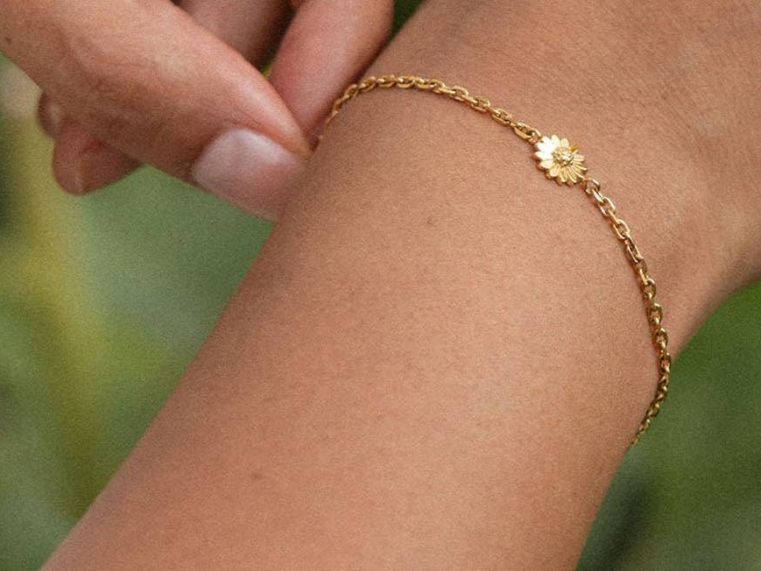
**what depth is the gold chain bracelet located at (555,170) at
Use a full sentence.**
The depth at the gold chain bracelet located at (555,170) is 382 mm.

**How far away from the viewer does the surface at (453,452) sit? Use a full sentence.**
From where the picture was taken, the surface at (453,452) is about 358 mm away.

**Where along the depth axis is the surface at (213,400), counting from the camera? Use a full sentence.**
The surface at (213,400) sits 365 mm from the camera.

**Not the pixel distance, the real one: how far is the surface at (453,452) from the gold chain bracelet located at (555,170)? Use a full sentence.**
The vector from the surface at (453,452) to the gold chain bracelet located at (555,170) has a length of 42 mm.

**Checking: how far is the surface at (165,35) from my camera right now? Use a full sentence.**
The surface at (165,35) lies at roughly 409 mm from the camera.

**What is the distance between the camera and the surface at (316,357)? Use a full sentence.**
From the viewpoint of this photo, the surface at (316,357) is 363 mm away.

